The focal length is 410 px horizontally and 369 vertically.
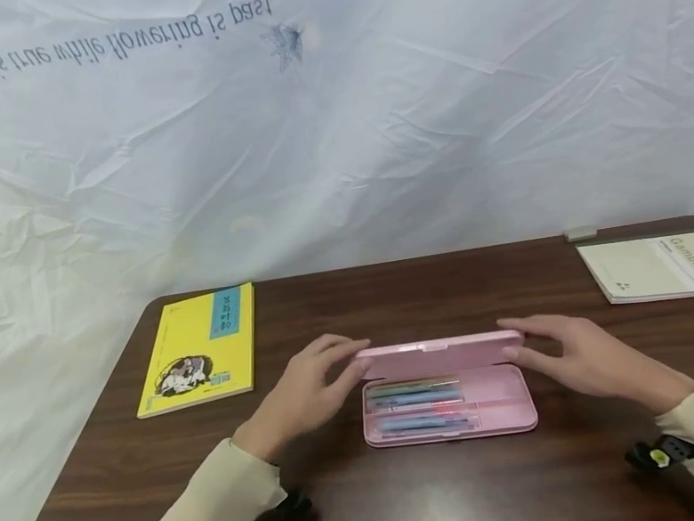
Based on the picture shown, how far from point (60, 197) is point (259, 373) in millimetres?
384

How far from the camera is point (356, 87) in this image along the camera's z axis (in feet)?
1.705

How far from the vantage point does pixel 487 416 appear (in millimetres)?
462

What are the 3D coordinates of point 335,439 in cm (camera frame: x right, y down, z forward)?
(-1.4, 24.0, 48.9)

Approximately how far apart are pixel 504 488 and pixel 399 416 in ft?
0.457

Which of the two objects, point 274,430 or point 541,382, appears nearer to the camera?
point 274,430

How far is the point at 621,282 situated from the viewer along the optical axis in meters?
0.566

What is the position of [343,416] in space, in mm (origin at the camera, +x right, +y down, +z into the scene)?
(-4, 220, 513)

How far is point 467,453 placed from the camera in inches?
17.41

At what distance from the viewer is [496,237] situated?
68.1cm

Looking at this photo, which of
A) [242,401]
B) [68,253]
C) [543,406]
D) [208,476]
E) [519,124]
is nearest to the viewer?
[208,476]

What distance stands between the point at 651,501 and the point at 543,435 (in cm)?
10.9

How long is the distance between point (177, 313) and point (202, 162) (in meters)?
0.321

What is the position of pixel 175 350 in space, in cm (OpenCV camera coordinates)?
(-27.3, 16.0, 66.7)

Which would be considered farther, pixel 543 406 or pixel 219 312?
pixel 219 312

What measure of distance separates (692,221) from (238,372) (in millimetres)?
763

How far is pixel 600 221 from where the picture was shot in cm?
66.0

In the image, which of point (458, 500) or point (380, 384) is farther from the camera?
point (380, 384)

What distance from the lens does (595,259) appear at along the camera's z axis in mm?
615

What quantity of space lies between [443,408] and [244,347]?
0.319 metres

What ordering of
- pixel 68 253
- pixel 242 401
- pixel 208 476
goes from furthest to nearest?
pixel 68 253
pixel 242 401
pixel 208 476

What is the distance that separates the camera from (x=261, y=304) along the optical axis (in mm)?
732

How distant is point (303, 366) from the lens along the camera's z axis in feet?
1.390
